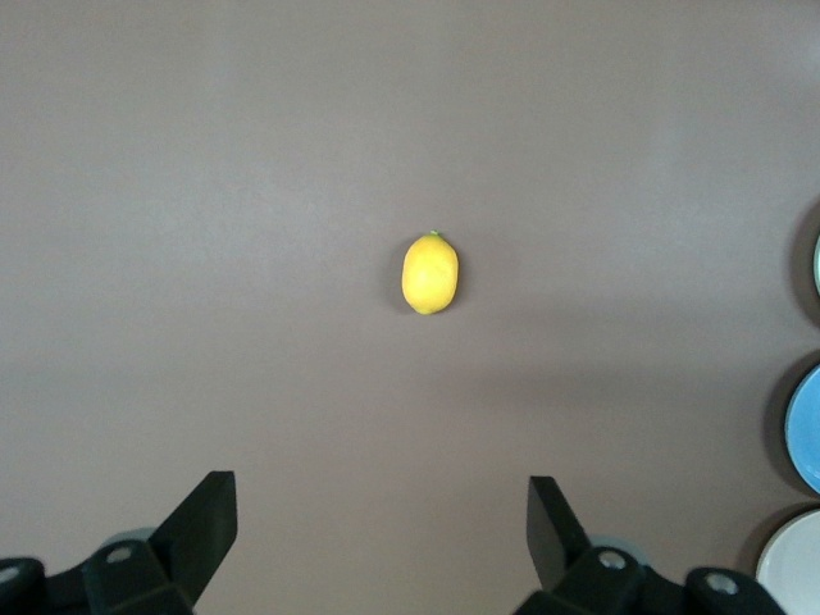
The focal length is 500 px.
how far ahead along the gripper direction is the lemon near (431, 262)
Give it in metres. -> Roughly 0.369 m.
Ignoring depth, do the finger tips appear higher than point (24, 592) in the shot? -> Yes.
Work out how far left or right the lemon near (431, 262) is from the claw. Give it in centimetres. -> 2.8 cm to the right or so.
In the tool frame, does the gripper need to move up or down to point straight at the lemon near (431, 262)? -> Move up.
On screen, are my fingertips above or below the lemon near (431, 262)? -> In the 2D image, the fingertips are below the lemon near (431, 262).
